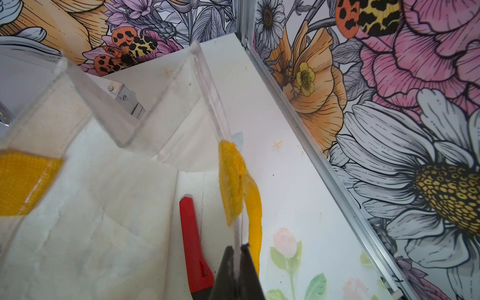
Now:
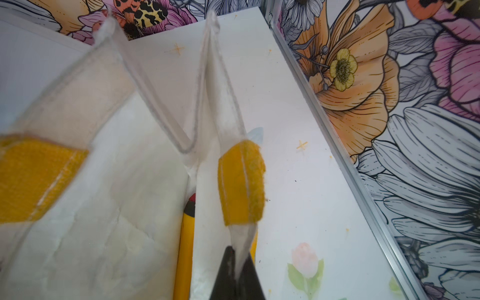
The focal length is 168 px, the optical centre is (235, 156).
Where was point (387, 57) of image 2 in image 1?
[333, 66]
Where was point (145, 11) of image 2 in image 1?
[138, 43]
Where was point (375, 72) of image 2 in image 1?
[327, 79]
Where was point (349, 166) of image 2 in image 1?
[323, 160]
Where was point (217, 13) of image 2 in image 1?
[200, 41]
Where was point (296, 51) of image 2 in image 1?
[270, 66]
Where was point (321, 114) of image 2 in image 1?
[295, 117]
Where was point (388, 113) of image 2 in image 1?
[342, 111]
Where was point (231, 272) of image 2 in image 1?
on the gripper
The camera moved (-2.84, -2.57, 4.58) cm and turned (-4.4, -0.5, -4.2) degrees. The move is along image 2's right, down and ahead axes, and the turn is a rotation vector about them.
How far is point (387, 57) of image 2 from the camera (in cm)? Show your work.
In image 1: (333, 66)
Lens distortion: small, but non-square pixels can throw off triangulation
Depth ≈ 24.2 cm
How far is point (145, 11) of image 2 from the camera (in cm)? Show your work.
In image 1: (138, 43)
Lens distortion: small, but non-square pixels can throw off triangulation
Depth ≈ 34.6 cm
